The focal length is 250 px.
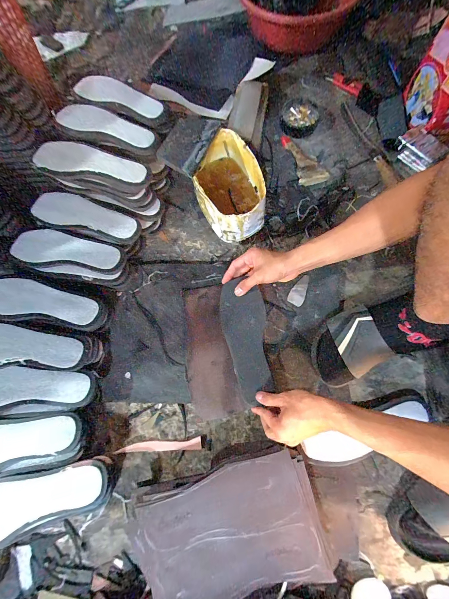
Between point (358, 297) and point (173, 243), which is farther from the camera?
point (173, 243)

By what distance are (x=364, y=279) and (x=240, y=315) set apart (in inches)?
10.70

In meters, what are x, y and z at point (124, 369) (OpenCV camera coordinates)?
(-0.202, 0.140, 0.502)

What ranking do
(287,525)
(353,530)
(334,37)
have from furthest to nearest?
(334,37)
(353,530)
(287,525)

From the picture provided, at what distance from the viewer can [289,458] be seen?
38.8 centimetres

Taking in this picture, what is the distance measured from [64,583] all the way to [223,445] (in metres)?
0.359

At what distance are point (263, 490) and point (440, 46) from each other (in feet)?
2.971

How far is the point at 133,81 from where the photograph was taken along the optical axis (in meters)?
0.720

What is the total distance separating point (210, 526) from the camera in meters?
0.381

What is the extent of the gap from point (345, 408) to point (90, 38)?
3.918 ft

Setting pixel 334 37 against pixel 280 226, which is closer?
pixel 280 226

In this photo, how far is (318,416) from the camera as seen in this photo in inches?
13.48

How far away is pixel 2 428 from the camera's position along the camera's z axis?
423 mm

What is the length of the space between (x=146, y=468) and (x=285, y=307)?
15.75 inches

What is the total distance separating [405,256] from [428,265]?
1.041ft

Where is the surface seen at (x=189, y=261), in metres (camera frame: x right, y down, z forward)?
(-0.078, -0.085, 0.564)

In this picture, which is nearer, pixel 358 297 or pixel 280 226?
pixel 358 297

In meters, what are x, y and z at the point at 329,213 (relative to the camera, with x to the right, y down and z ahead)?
(0.239, -0.197, 0.567)

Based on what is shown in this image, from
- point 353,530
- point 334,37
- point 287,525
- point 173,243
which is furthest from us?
point 334,37

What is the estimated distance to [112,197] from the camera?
1.780 ft

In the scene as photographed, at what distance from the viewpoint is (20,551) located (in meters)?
0.436

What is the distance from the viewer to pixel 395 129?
0.592m

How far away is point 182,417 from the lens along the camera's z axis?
479mm
